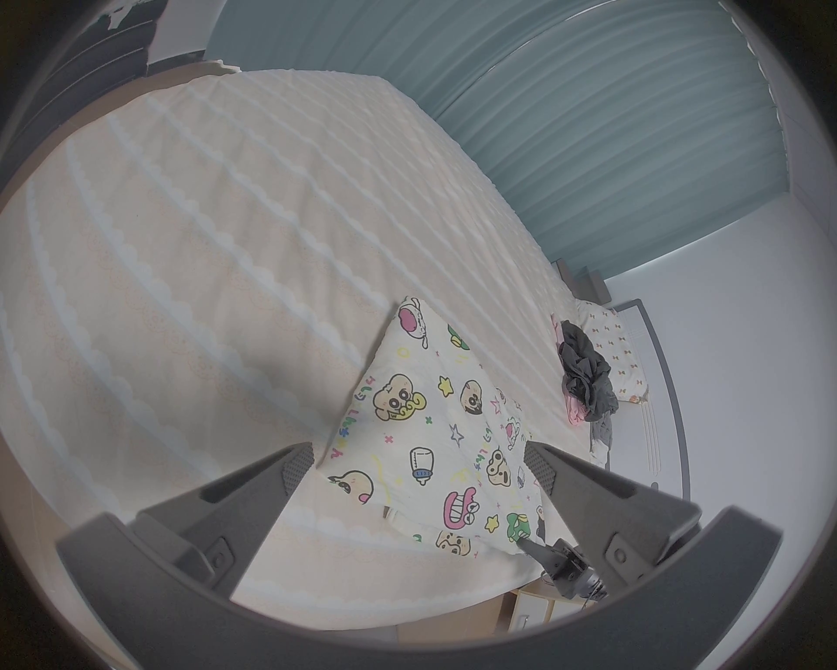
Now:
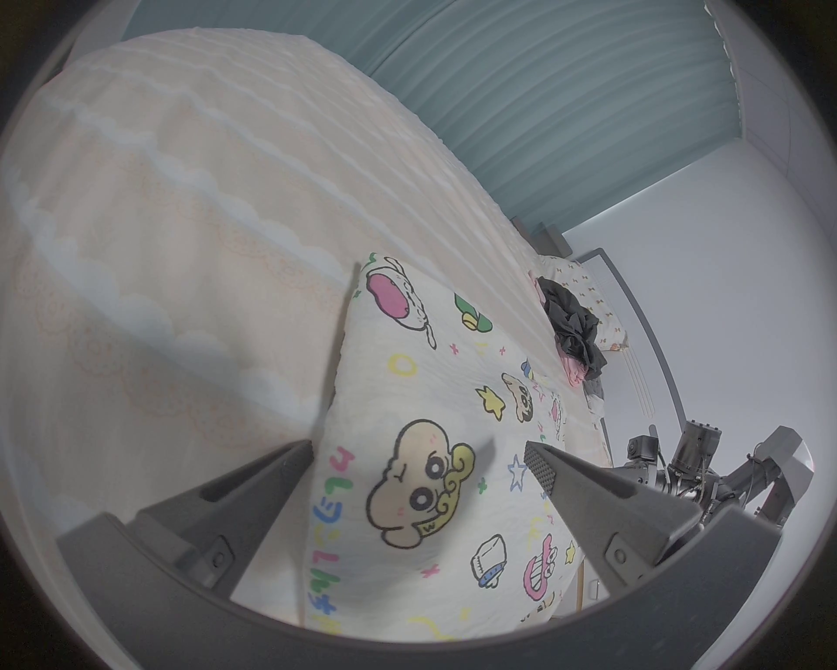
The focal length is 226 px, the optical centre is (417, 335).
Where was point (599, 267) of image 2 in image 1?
[634, 318]
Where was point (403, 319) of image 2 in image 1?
[411, 332]
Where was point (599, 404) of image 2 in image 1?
[603, 450]
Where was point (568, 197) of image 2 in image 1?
[613, 245]
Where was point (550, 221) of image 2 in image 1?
[594, 266]
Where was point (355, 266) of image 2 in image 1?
[394, 304]
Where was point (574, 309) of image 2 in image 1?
[587, 354]
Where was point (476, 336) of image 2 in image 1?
[459, 351]
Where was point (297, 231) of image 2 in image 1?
[369, 283]
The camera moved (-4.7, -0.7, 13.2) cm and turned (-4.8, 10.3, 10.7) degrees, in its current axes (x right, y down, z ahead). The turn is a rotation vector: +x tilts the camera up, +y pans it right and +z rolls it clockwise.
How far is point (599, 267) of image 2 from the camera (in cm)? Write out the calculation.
Same point in image 1: (634, 318)
Lens distortion: too large to triangulate
Depth ≈ 124.5 cm
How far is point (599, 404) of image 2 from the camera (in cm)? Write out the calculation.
Same point in image 1: (603, 450)
Lens distortion: too large to triangulate
Depth ≈ 77.7 cm
